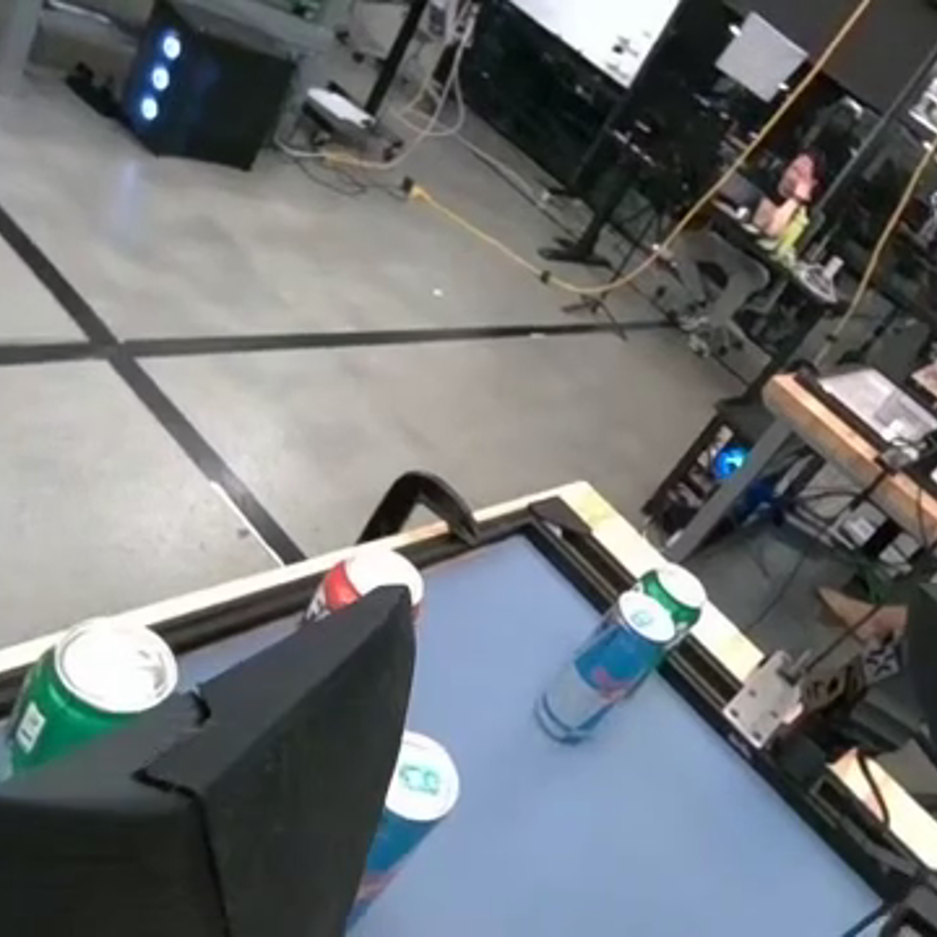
How far is the blue can near (631, 641) from where the picture was taken?
A. 318 mm B. 1353 mm C. 2789 mm D. 656 mm
D. 656 mm
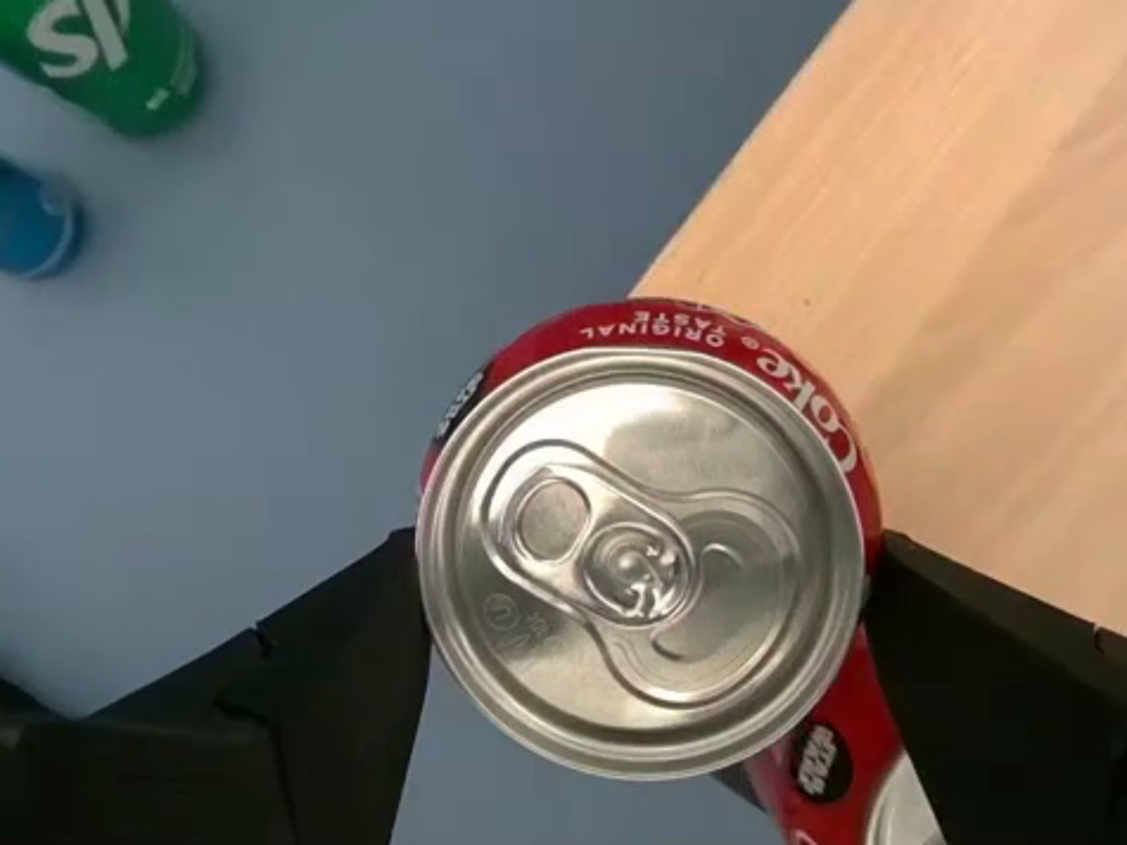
How far is the green can near (110, 51) from where the picture was taken?
A. 294 mm B. 466 mm C. 739 mm
A. 294 mm
